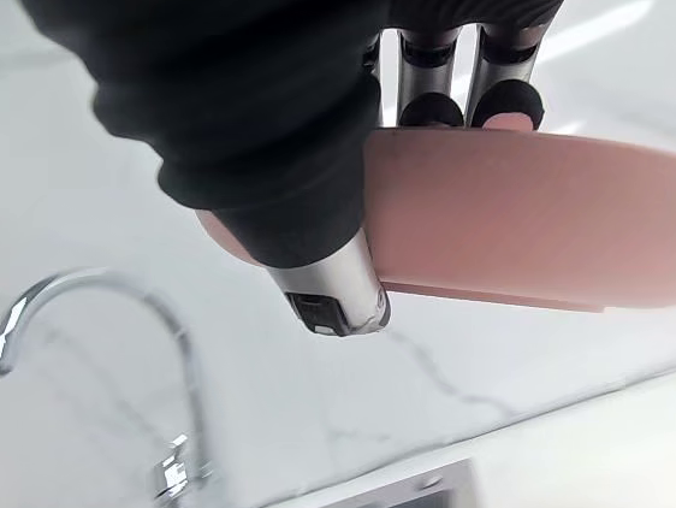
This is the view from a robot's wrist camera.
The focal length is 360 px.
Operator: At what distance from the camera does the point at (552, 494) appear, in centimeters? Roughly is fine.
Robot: 35 centimeters.
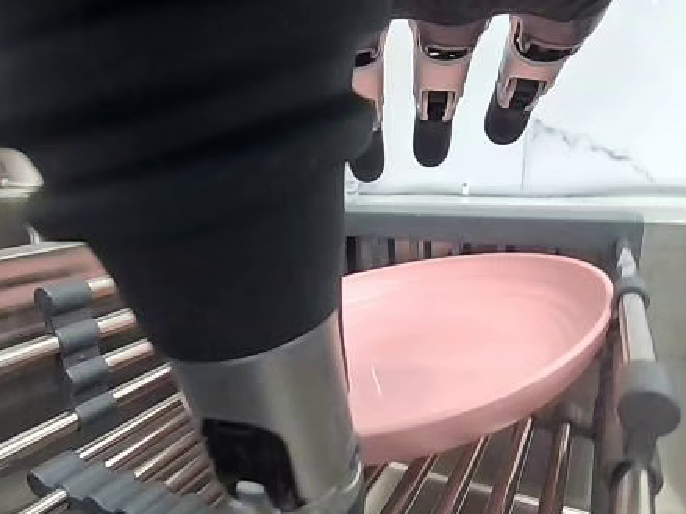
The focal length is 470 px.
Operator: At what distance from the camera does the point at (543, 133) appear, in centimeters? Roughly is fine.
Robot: 43 centimeters.
